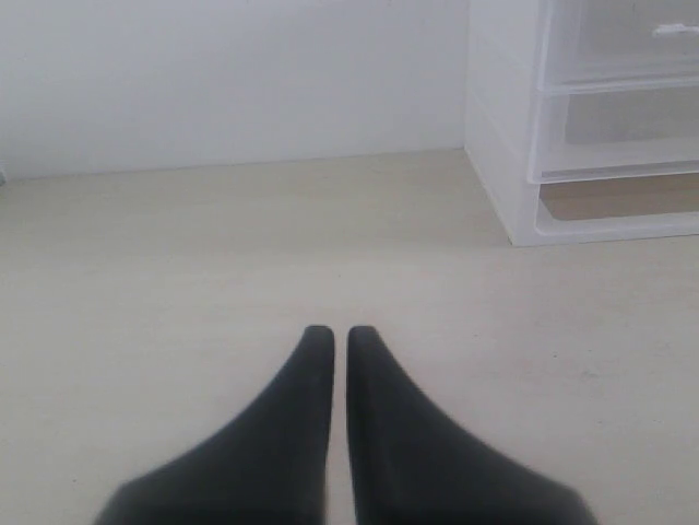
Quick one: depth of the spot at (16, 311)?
46.6 cm
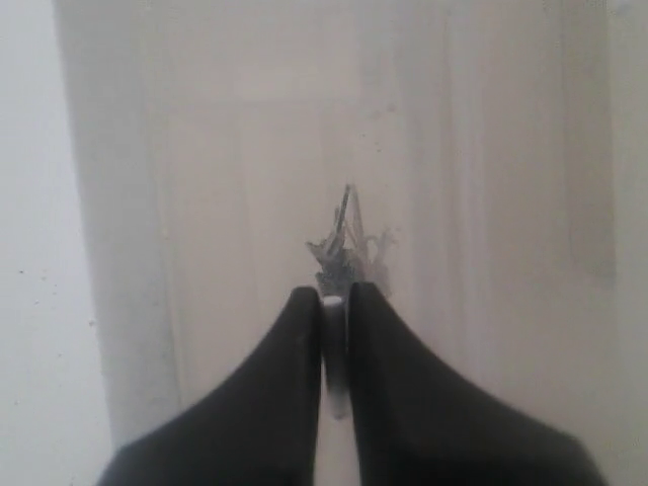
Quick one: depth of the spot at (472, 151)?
14.9 cm
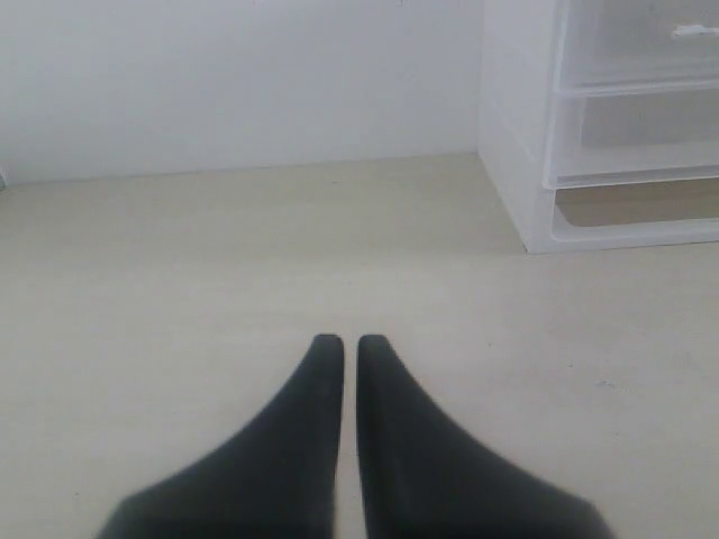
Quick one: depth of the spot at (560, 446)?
31.4 cm
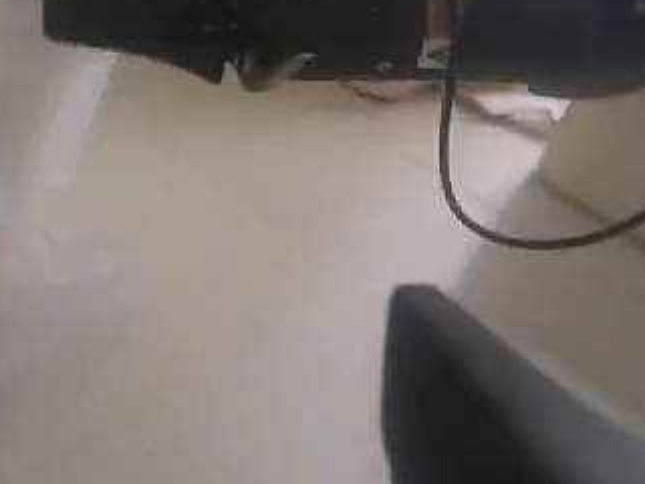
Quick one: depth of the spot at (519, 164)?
98.6 cm
